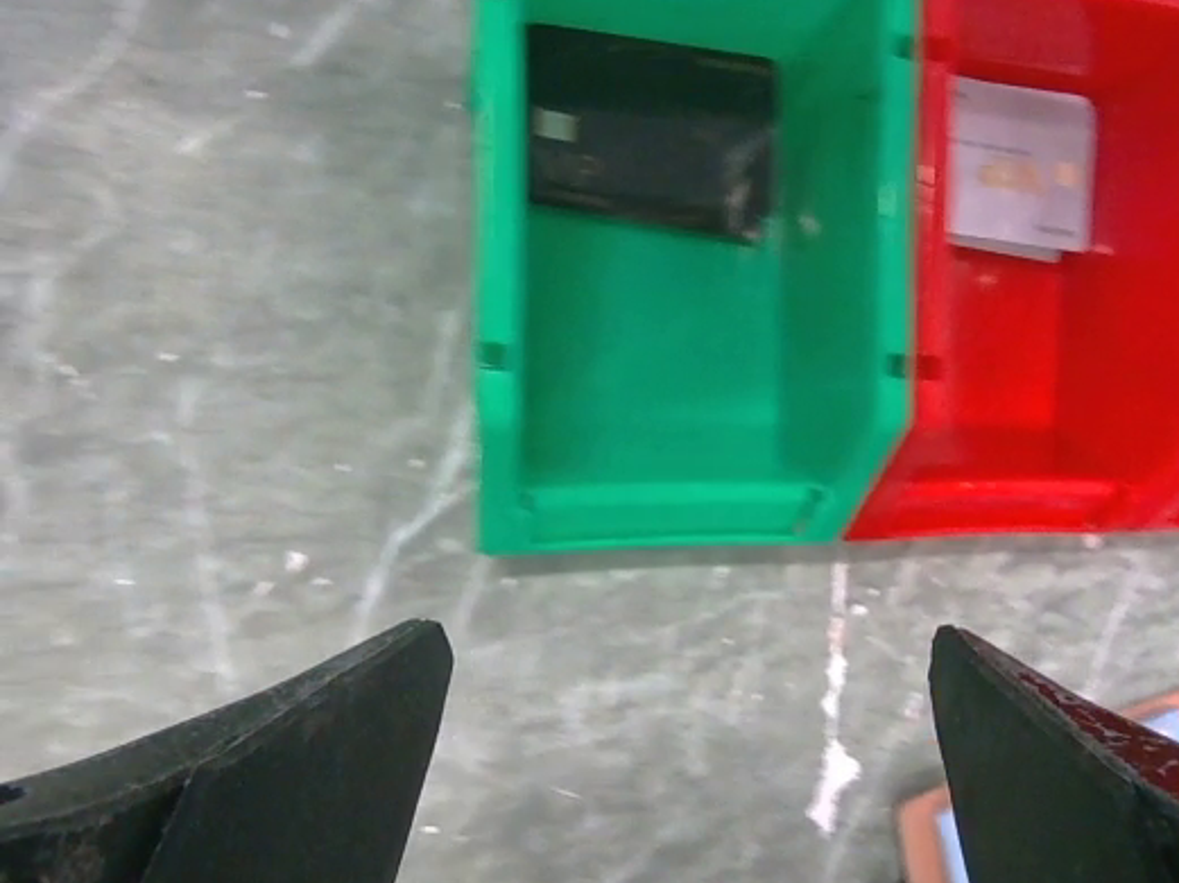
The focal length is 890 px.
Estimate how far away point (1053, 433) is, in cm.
36.2
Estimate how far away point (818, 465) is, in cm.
29.3
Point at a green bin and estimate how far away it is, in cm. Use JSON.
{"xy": [691, 390], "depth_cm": 31.5}
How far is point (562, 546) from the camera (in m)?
0.275
